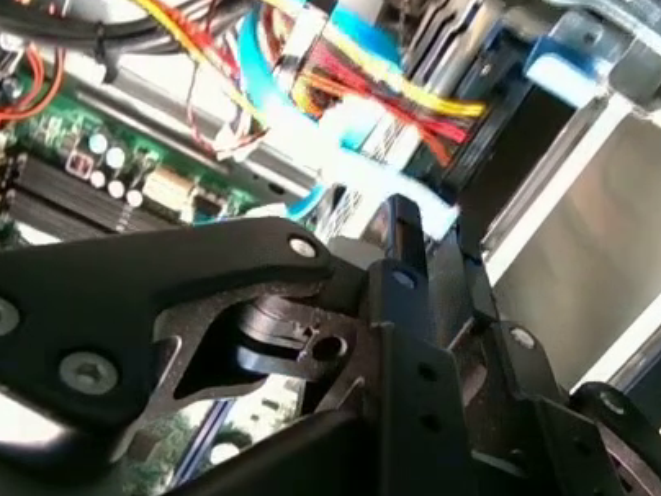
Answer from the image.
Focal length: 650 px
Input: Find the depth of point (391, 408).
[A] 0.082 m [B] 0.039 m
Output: A
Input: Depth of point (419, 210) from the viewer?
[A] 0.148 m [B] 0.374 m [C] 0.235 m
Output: A
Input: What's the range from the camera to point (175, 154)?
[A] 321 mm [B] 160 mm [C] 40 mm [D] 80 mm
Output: A
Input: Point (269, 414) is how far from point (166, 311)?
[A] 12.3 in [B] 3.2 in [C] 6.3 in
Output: A
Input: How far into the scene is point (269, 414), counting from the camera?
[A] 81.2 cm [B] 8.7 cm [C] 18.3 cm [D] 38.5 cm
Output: D
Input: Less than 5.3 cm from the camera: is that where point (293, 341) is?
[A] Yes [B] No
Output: B
